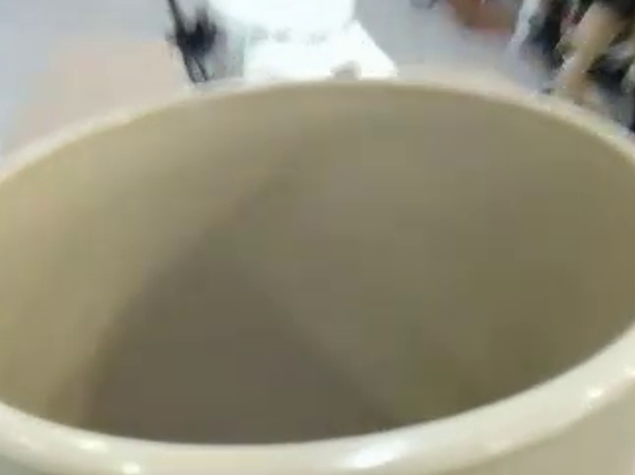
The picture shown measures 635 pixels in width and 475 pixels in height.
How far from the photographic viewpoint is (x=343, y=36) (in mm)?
387

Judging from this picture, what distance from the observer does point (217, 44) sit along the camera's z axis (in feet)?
1.263

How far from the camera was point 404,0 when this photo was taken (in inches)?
120.83

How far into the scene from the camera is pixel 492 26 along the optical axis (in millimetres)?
2992

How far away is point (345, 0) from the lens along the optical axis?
1.205 feet

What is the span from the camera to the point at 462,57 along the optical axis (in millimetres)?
2748

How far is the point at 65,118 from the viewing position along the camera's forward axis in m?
0.720

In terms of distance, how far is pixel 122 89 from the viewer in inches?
30.33

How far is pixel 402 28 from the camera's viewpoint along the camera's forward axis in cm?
286.3
